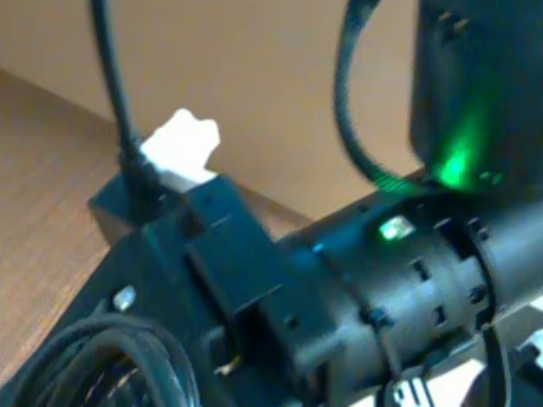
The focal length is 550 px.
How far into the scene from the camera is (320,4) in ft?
2.72

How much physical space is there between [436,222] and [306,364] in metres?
0.07

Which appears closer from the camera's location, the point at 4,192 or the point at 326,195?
the point at 4,192

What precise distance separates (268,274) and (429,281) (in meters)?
0.05

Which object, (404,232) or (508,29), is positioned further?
(404,232)

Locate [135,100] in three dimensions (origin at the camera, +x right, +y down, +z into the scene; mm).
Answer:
(-228, -171, 893)

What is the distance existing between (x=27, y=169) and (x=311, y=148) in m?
0.46

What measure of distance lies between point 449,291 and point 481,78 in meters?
0.06

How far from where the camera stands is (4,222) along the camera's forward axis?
1.684 ft

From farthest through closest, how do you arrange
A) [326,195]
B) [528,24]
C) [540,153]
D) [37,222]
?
[326,195]
[37,222]
[540,153]
[528,24]

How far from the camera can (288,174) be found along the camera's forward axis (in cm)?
93.3

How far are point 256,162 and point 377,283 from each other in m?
0.78

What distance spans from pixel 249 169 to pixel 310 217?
136 mm

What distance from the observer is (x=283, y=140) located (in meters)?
0.91

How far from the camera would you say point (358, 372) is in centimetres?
14.9

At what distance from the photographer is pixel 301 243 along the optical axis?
16.4 cm

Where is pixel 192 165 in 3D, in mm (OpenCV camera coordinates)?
(-30, -14, 206)

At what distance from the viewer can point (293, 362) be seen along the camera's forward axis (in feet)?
0.40

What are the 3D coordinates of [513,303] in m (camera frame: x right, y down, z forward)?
(0.072, 0.030, 0.173)

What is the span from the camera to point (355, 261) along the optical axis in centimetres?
15.8

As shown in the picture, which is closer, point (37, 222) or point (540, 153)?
point (540, 153)

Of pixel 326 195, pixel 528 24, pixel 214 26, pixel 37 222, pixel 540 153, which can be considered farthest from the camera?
pixel 326 195

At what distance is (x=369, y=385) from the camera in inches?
6.11
